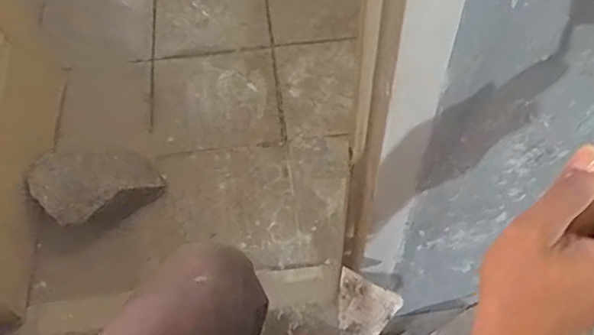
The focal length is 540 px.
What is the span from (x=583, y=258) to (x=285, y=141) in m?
0.930

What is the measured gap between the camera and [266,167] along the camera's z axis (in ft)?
3.805

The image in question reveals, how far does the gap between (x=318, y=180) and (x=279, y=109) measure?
0.219 meters

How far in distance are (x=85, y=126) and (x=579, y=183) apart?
1.157 m

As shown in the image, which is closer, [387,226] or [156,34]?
[387,226]

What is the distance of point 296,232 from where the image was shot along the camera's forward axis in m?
1.063

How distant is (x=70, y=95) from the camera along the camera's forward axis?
1297mm

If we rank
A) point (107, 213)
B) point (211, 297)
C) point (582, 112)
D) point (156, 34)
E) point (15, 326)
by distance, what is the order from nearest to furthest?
point (582, 112), point (211, 297), point (15, 326), point (107, 213), point (156, 34)

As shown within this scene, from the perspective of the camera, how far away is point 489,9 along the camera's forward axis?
356 mm

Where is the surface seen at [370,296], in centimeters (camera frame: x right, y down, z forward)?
(7.9, 13.9, 58.8)

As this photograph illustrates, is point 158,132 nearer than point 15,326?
No

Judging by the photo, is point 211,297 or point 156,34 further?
point 156,34

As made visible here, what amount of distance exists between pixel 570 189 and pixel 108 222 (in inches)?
36.76

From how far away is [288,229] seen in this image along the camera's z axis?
106.9cm

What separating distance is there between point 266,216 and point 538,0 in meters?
0.791

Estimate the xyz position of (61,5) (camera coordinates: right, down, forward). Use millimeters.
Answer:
(-614, -421, 1420)

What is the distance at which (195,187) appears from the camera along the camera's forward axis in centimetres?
112.5

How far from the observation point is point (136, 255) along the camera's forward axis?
1.043 metres

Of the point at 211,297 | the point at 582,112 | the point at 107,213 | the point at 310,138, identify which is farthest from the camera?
the point at 310,138

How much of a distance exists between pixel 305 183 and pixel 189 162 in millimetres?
254

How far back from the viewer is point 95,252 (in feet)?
3.440

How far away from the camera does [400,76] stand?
0.400 meters

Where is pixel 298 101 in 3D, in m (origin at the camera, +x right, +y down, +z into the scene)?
(0.003, -0.152, 1.257)
